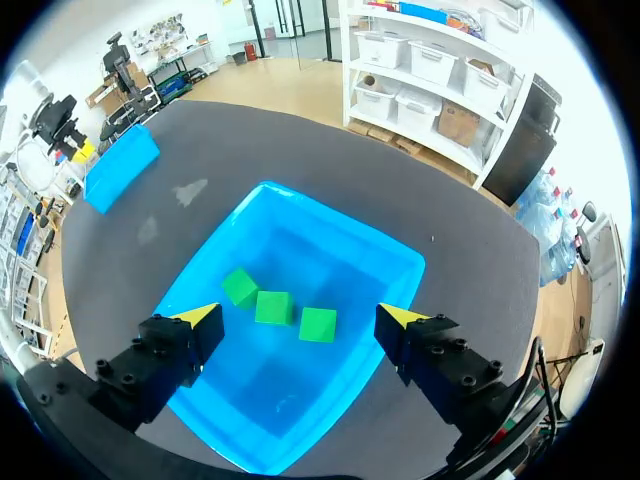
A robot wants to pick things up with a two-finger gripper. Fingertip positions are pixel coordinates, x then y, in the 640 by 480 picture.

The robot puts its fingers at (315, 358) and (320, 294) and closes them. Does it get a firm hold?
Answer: Yes

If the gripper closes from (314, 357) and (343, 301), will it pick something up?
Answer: Yes

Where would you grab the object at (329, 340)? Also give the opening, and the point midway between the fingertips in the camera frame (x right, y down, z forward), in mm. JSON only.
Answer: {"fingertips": [[317, 304], [320, 348]], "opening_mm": 44, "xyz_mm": [11, 89, 188]}

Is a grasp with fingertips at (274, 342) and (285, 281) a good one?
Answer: Yes

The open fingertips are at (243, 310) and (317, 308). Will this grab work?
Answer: No

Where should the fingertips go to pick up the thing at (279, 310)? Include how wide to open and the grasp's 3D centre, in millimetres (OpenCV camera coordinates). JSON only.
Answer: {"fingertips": [[276, 345], [283, 278]], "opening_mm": 69, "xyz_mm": [-28, 78, 199]}

